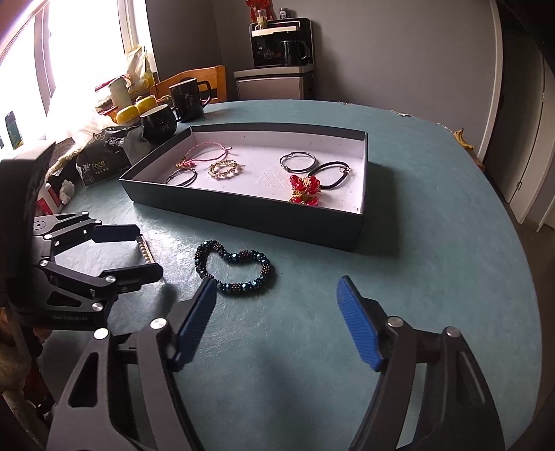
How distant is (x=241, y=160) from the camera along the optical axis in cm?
29.0

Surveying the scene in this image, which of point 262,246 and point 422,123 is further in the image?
point 422,123

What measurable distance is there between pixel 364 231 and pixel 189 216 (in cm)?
17.8

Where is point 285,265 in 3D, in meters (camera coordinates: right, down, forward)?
(0.009, 0.030, 0.167)

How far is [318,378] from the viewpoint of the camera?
10.4cm

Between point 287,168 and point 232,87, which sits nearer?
point 287,168

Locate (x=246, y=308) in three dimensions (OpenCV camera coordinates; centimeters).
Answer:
(-2.0, 5.8, 14.4)

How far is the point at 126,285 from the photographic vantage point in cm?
12.5

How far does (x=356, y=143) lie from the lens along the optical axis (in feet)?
0.846

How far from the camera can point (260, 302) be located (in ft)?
0.480

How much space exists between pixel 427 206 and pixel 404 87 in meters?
1.315

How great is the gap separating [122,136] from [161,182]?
6.72 inches

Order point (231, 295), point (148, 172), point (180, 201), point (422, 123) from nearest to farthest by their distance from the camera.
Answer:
point (231, 295) < point (180, 201) < point (148, 172) < point (422, 123)

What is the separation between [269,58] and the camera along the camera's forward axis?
1094 millimetres

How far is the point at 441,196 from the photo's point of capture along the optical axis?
0.678 feet

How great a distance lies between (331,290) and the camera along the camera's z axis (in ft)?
0.482

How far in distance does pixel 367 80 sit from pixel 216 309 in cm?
147.3
